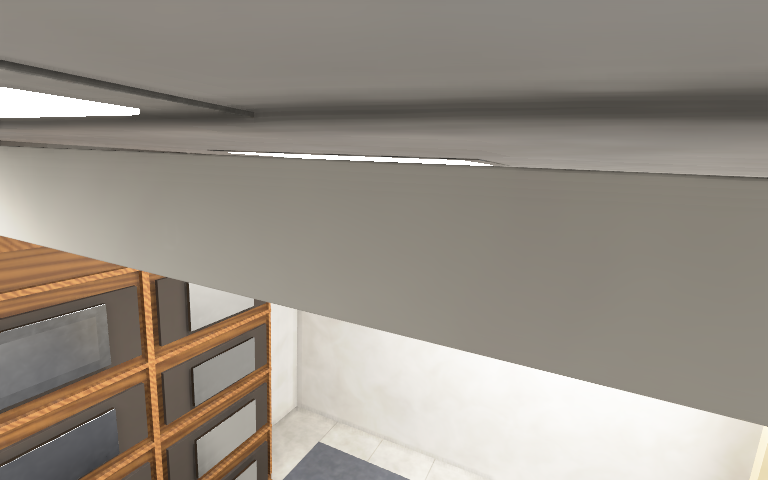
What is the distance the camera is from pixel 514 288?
208 millimetres

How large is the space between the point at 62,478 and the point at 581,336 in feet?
8.635

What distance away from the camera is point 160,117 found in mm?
380

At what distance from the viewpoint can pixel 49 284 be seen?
5.786ft

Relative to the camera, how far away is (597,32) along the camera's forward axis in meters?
0.116

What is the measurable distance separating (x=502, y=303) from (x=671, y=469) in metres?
4.015

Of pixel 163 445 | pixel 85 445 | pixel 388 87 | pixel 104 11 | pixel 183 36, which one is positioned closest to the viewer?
pixel 104 11

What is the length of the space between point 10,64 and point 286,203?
0.156m

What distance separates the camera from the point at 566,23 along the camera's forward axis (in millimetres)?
110

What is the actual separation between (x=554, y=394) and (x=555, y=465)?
686mm

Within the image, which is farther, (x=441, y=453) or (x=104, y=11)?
(x=441, y=453)

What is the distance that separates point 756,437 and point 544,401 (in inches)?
56.06

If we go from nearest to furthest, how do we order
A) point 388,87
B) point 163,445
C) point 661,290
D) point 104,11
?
1. point 104,11
2. point 661,290
3. point 388,87
4. point 163,445

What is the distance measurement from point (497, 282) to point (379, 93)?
0.131 metres

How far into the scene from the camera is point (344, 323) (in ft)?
13.786

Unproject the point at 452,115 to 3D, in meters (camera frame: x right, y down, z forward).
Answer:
(0.055, -0.100, 0.303)

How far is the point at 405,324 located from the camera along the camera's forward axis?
0.791 feet

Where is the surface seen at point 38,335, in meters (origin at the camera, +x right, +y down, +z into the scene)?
(-1.560, 0.431, 1.708)

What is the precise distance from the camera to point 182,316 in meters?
2.414

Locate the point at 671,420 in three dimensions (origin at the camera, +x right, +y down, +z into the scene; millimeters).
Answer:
(2260, 1419, 2974)

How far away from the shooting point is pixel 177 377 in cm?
243.7

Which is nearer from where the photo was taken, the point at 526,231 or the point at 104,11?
the point at 104,11

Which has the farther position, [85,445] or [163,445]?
[163,445]
